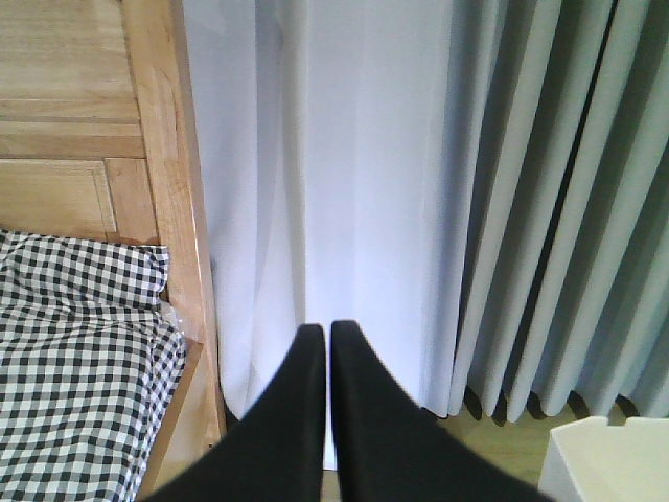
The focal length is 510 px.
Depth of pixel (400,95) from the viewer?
Somewhere near 82.4cm.
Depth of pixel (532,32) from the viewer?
Somewhere near 84.2cm.
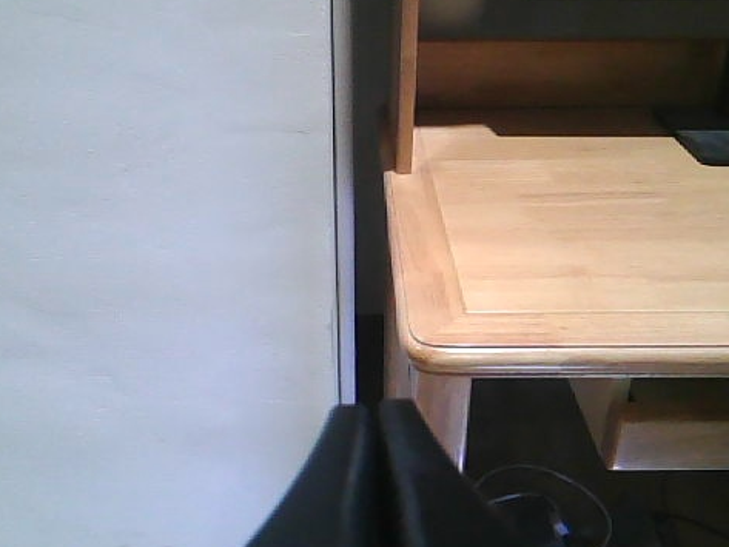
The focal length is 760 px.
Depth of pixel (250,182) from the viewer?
Somewhere near 74.7cm.
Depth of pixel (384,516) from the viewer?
Somewhere near 10.6cm.
